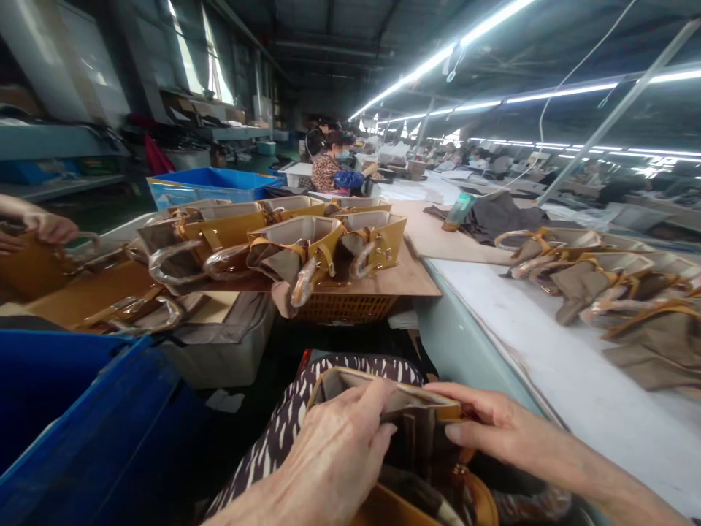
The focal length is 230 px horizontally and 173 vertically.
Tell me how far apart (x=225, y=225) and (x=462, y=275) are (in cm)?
64.7

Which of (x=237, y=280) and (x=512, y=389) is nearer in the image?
(x=512, y=389)

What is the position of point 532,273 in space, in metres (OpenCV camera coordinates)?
(0.497, 0.038, 0.596)

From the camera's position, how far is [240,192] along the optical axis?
1.249m

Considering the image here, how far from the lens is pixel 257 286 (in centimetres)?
56.8

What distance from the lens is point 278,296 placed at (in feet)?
1.481

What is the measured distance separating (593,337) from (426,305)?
380 mm

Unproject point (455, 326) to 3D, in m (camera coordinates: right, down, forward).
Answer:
(0.241, 0.192, 0.513)

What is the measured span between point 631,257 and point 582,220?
1377 millimetres

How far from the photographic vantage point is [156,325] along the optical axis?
0.513 meters

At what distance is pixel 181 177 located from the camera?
5.150ft

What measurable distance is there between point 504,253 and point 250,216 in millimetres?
861

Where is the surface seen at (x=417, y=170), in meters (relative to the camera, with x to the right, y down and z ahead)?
(0.639, -1.171, 2.069)

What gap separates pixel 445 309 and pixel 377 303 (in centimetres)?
24.6

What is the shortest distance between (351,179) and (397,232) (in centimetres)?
123.4

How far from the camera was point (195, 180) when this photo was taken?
1.592 metres

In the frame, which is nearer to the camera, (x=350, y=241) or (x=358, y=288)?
(x=350, y=241)

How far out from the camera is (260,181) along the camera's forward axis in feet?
5.196

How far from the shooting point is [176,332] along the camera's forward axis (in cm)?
53.2

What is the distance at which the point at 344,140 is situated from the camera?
1.564 meters
